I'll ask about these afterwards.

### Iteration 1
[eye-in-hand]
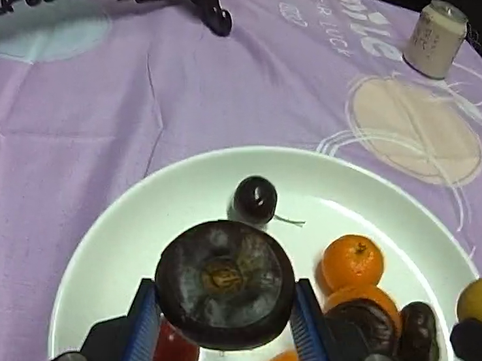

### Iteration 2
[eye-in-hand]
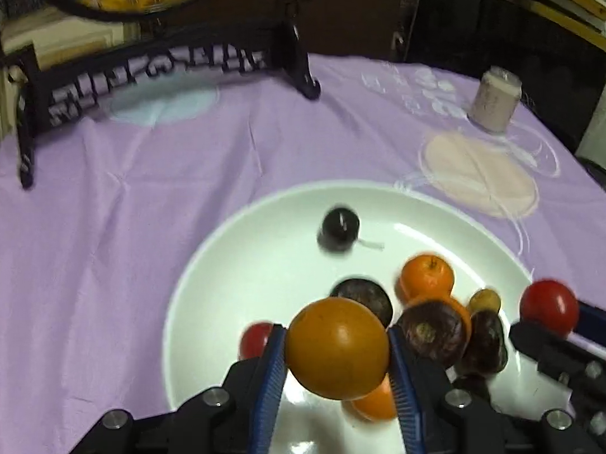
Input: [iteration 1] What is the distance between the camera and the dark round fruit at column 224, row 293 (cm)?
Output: 10.8 centimeters
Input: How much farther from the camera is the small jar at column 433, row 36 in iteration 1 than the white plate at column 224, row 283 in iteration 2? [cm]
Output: 21.1 centimeters
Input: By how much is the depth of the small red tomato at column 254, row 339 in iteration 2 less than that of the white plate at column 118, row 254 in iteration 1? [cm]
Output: 3.5 centimeters
